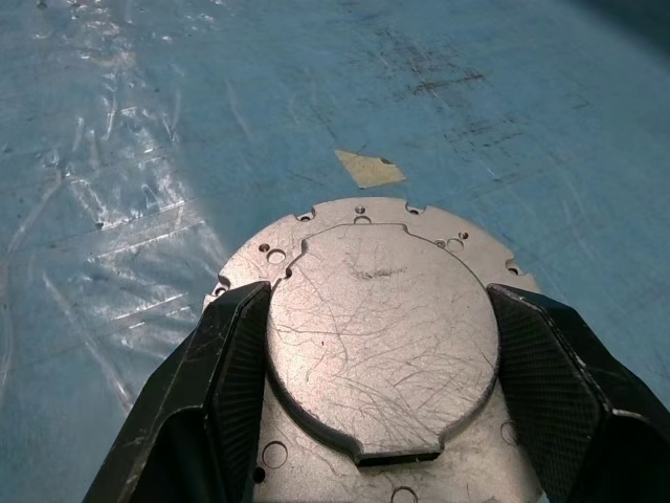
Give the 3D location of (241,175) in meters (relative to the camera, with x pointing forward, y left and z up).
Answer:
(0.180, 0.038, 0.034)

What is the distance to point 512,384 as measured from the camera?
0.09m

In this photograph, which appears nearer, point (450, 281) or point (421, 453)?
point (421, 453)

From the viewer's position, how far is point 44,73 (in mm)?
202

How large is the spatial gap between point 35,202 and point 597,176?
259 millimetres

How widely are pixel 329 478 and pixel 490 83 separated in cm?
24.7

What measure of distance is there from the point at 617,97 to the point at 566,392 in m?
0.27

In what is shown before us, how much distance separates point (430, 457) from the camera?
0.08 metres

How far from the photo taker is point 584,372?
0.07 m

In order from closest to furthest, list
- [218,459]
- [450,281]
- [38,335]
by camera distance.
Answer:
[218,459] < [450,281] < [38,335]

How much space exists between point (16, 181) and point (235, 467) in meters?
0.16

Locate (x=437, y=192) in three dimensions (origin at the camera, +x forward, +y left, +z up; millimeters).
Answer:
(189, -49, 28)

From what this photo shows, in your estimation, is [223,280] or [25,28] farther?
[25,28]

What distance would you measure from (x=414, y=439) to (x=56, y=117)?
0.665 feet

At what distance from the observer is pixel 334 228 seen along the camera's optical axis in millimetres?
110

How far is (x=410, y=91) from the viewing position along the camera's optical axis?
23.4 cm

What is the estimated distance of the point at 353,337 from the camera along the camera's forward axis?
0.296 ft

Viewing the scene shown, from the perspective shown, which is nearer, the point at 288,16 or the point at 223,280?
the point at 223,280

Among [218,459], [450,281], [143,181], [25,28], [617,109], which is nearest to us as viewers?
[218,459]

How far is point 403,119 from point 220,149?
9.7 cm

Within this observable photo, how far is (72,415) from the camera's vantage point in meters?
0.12

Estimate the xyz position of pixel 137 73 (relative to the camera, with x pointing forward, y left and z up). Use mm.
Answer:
(212, 100, 94)

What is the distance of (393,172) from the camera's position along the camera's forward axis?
0.19 metres
